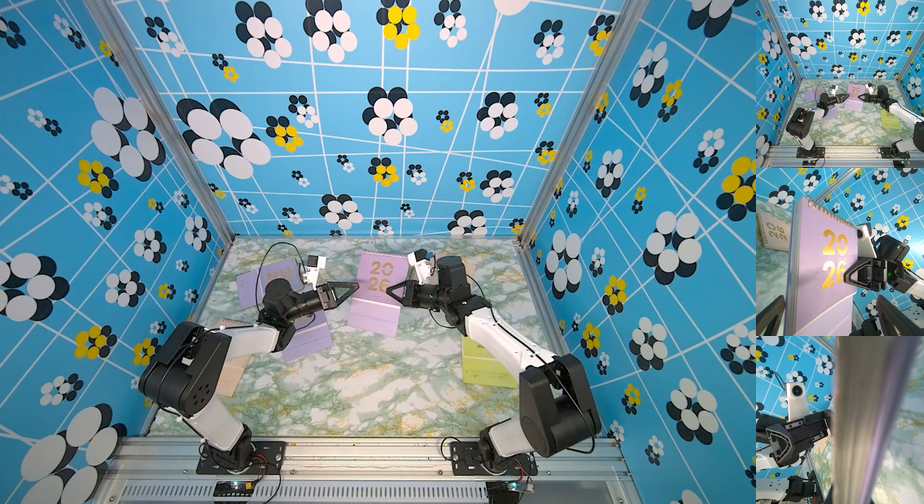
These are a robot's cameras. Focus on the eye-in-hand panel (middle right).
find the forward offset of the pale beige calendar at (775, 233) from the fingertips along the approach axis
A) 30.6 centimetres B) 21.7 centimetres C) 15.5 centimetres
A
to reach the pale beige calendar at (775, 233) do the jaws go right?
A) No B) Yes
A
